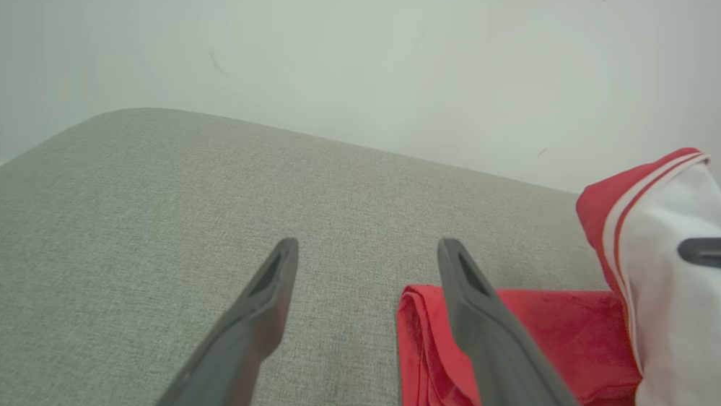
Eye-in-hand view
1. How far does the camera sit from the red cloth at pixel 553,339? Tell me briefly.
The estimated depth of the red cloth at pixel 553,339 from the camera is 19.8 cm.
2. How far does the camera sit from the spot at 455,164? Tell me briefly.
The estimated depth of the spot at 455,164 from the camera is 61.4 cm.
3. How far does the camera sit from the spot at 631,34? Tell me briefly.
The estimated depth of the spot at 631,34 from the camera is 49.3 cm.
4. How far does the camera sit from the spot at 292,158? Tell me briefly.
The estimated depth of the spot at 292,158 from the camera is 36.2 cm.
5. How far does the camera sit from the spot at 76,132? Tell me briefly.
The estimated depth of the spot at 76,132 from the camera is 35.6 cm.
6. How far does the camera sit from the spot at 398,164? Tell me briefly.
The estimated depth of the spot at 398,164 from the camera is 40.7 cm.
